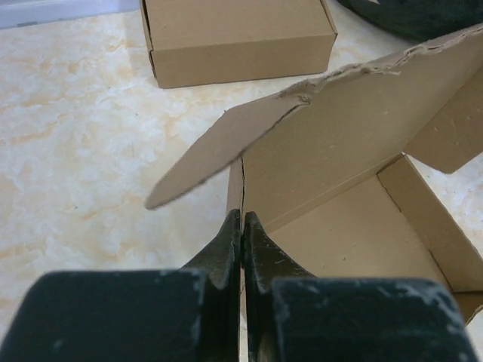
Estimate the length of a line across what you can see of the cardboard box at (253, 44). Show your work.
Real size ≈ 25.8 cm
Opposite edges: (147, 44), (333, 44)
Size in the image = 333 - 147 = 186 px
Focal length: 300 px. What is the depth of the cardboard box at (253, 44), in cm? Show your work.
Depth = focal length × real size / size in the image = 300 × 25.8 / 186 = 41.6 cm
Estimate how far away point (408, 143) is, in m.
0.332
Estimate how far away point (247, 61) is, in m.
0.413
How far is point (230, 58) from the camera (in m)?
0.403
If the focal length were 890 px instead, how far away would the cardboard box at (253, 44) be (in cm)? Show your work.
Depth = focal length × real size / size in the image = 890 × 25.8 / 186 = 123.5 cm
